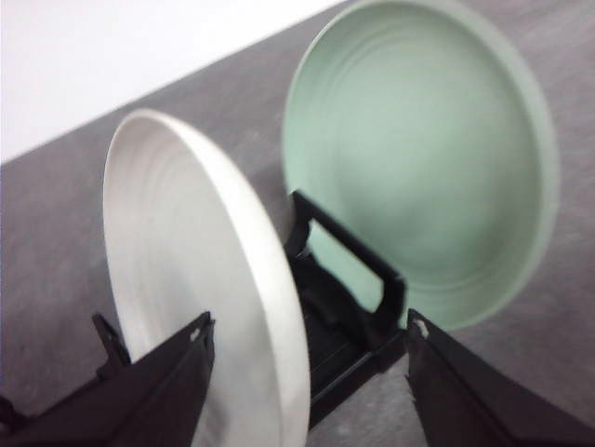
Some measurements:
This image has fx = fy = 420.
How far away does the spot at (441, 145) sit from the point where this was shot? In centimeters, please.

~25.5 centimeters

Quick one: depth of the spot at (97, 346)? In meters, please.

~0.333 meters

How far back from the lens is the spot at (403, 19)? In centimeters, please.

~24.3 centimeters

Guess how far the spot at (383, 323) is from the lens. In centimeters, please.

~28.1 centimeters

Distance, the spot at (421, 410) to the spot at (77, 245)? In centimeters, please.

~39.5 centimeters

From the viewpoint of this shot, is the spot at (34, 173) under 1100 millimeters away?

Yes

